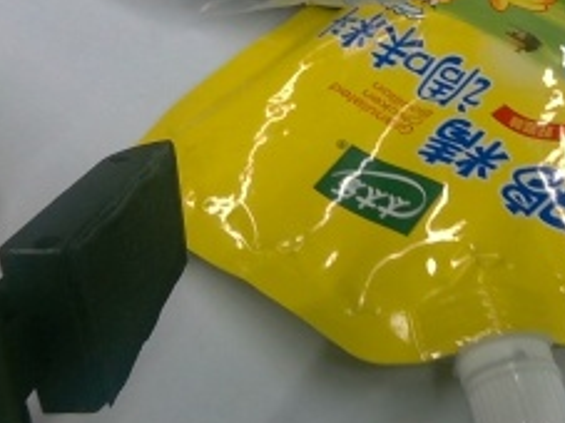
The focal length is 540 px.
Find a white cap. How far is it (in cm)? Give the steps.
Position in the image: (508, 369)
Endpoints: (473, 411), (560, 380)
Apparent size = sqrt((560 - 473)**2 + (411 - 380)**2) = 92 px
True size ~ 1.9 cm
Depth = focal length * true size / apparent size = 540 * 1.9 / 92 = 11.2 cm
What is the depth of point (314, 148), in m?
0.159
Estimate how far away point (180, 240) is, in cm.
10.1
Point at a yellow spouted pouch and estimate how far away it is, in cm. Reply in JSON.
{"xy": [389, 138], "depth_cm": 16.1}
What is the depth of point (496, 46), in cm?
17.5
